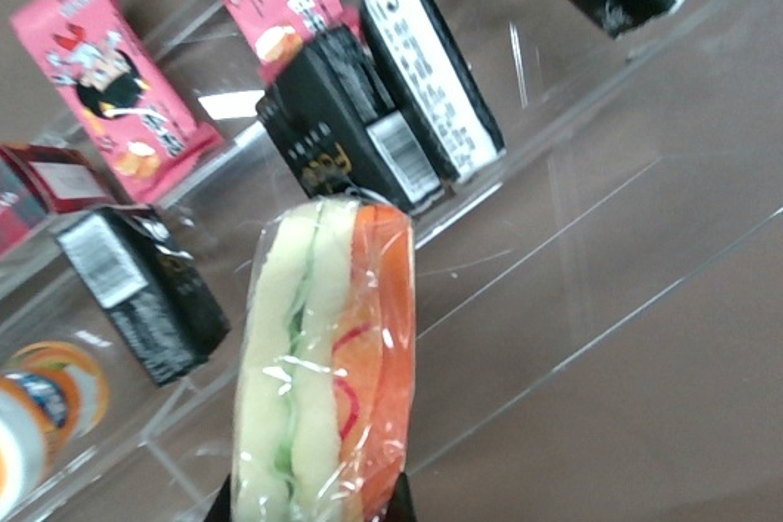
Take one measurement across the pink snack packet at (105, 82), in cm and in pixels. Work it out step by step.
Real span ≈ 4.8 cm
Edges: (69, 107), (148, 55)
Span in pixels = sqrt((148 - 69)^2 + (107 - 55)^2) = 95 px
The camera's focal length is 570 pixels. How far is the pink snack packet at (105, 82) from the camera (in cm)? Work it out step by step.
Distance from the camera = focal length * real span / span in pixels = 570 * 4.8 / 95 = 28.8 cm
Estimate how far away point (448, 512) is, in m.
0.394
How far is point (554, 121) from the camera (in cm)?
34.4
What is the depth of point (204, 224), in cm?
34.9
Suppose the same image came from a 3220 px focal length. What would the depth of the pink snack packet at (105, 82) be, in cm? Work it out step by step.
Distance from the camera = focal length * real span / span in pixels = 3220 * 4.8 / 95 = 162.7 cm
